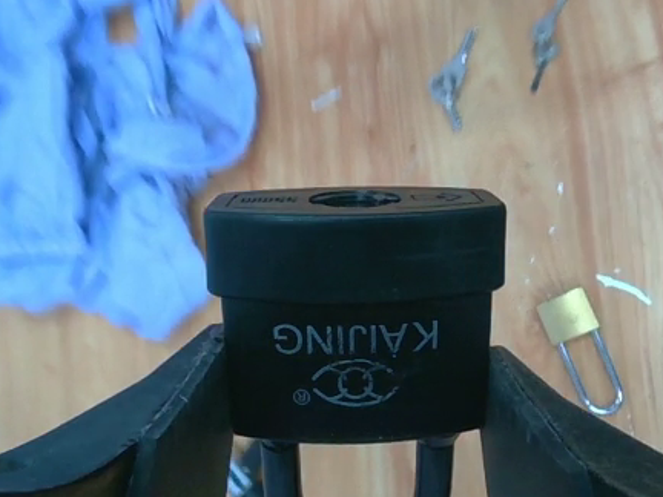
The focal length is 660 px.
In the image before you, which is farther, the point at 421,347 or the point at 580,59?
the point at 580,59

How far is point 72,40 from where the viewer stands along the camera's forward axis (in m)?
0.615

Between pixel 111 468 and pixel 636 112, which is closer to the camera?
pixel 111 468

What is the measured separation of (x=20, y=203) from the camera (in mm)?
552

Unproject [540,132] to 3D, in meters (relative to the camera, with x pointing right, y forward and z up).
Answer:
(0.132, 0.411, 0.072)

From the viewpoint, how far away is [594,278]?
384mm

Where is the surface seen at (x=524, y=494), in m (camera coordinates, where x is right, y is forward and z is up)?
(0.030, 0.100, -0.038)

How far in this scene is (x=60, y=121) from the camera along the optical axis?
1.744ft

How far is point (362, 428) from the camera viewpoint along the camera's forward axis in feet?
0.423

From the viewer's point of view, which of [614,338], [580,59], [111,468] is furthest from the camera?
[580,59]

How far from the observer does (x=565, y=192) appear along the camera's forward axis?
399 mm

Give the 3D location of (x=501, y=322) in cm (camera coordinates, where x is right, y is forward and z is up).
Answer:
(10.7, 41.0, -4.7)

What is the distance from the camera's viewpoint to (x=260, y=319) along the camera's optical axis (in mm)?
125

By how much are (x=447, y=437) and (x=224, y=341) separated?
1.92 inches

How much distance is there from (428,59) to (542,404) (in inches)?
15.26

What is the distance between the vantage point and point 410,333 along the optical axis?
0.407 ft

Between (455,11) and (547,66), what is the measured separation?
0.258 feet

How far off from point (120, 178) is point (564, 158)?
32.8 cm

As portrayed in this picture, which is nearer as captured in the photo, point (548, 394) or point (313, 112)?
point (548, 394)

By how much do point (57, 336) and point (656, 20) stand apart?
1.771 ft

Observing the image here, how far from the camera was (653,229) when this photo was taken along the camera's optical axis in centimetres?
37.1

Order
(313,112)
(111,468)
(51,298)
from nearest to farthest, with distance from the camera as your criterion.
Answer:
(111,468), (313,112), (51,298)

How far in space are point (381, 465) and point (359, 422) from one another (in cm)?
33.0
